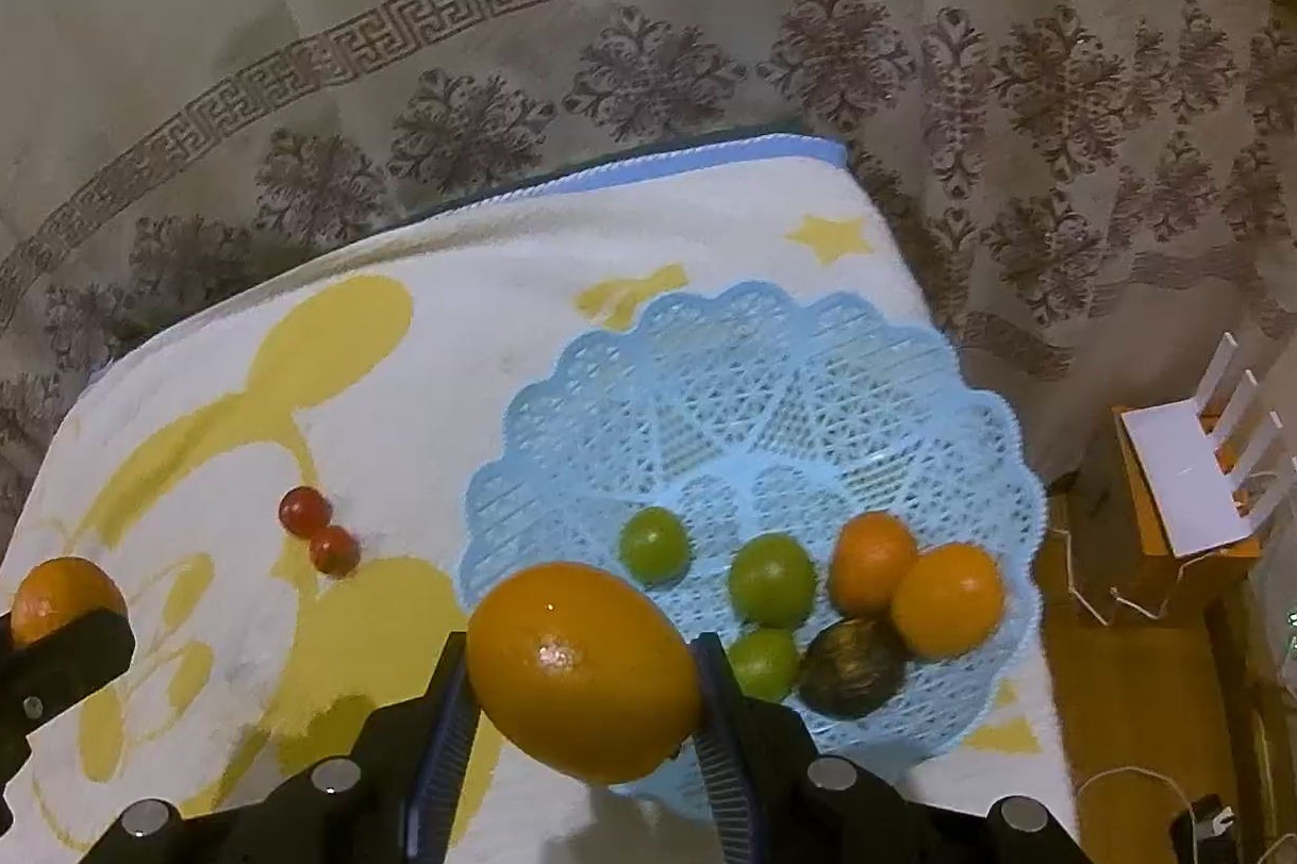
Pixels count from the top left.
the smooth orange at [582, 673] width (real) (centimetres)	4.1
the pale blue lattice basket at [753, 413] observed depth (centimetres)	28.9
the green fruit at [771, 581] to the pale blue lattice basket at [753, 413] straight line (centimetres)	9.2
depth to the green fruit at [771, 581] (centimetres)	22.8
